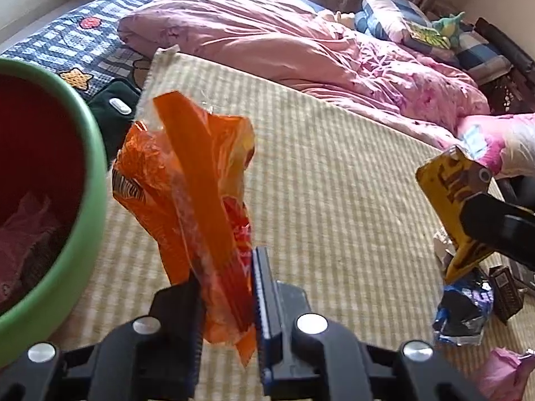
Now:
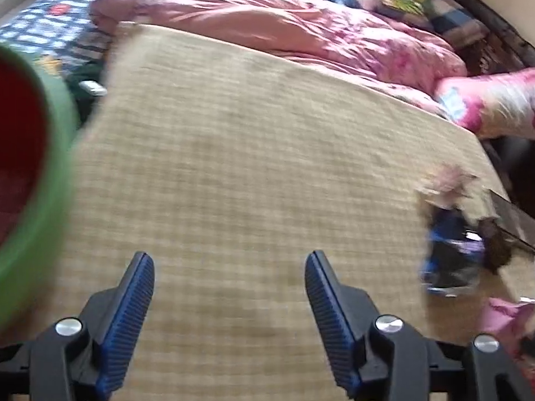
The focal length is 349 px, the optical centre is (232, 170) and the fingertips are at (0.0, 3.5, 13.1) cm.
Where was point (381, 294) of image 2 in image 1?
[394, 340]
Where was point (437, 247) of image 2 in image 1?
[450, 295]
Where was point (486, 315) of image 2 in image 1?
[491, 365]
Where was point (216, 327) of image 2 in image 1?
[230, 366]
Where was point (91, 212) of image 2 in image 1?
[112, 244]
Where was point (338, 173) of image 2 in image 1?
[359, 219]
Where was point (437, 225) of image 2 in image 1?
[451, 273]
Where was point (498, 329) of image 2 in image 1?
[500, 379]
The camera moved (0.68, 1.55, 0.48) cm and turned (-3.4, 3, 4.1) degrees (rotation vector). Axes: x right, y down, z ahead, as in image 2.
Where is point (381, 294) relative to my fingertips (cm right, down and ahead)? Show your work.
Same point in image 1: (394, 340)
Lens distortion: too large to triangulate
Estimated depth ≈ 23.5 cm
Right of the camera ≈ 11.3 cm
Down from the camera ≈ 9.4 cm
From the fingertips = (right, down, depth) - fingertips = (11.3, 9.4, 23.5) - (0.0, 3.5, 13.1) = (11.3, 5.9, 10.4) cm
Between the fingers? no
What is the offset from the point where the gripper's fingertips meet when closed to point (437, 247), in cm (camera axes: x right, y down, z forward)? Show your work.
Same point in image 1: (450, 295)
Lens distortion: too large to triangulate
Estimated depth ≈ 25.5 cm
Right of the camera ≈ 17.6 cm
Down from the camera ≈ 6.5 cm
From the fingertips = (right, down, depth) - fingertips = (17.6, 6.5, 25.5) - (0.0, 3.5, 13.1) = (17.6, 3.0, 12.4) cm
Between the fingers? no
